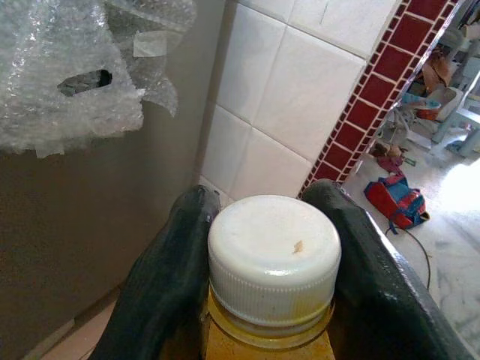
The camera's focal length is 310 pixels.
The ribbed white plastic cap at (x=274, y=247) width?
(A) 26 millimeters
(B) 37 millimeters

(A)

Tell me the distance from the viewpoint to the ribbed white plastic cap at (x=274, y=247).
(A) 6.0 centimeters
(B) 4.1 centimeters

(A)

